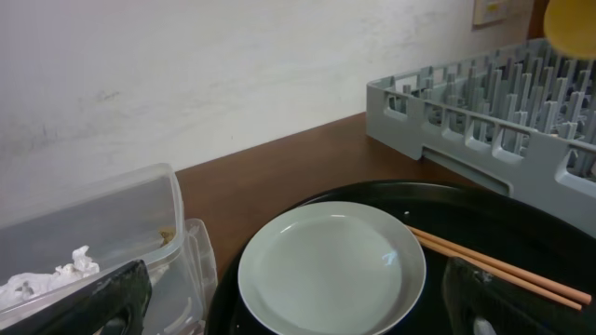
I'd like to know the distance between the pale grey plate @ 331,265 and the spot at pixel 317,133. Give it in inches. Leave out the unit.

15.4

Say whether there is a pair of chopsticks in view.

Yes, there is.

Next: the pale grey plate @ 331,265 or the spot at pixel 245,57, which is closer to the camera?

pale grey plate @ 331,265

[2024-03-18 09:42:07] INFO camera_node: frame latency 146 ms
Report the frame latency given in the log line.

146 ms

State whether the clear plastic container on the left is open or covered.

Open

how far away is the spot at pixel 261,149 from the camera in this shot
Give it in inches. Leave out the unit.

25.1

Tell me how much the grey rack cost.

I can't tell from the photo what the rack cost.

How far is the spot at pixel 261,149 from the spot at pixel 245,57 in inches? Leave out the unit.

7.3

